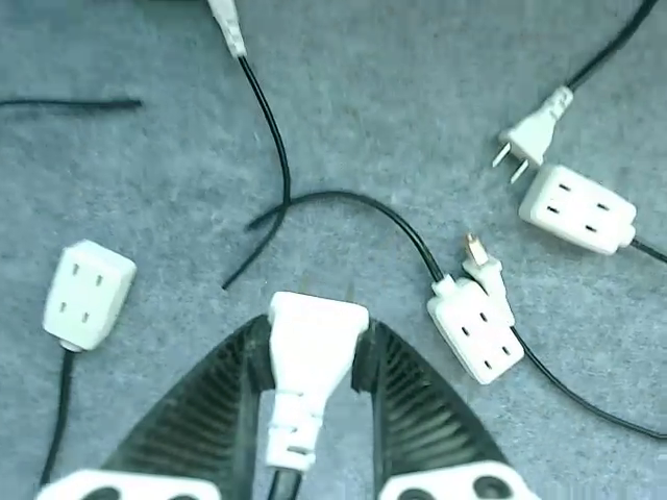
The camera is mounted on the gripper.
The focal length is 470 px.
* **camera depth of the tilted plug seen at 480,268 (metres):** 0.23
* **the held plug seen at 309,359 camera distance (metres):** 0.11
* **the loose plug seen at 533,133 depth from viewpoint (metres):** 0.23
* **Euclidean the held plug seen at 309,359–the loose plug seen at 533,133 (metres):** 0.18
* **the lone socket block seen at 88,294 observed depth (metres):** 0.23
* **point 115,100 distance to camera (metres):** 0.24
* **true distance the lone socket block seen at 88,294 to point 596,416 (metres):** 0.28
* **Euclidean the tilted plug seen at 480,268–point 88,423 (metres):** 0.23
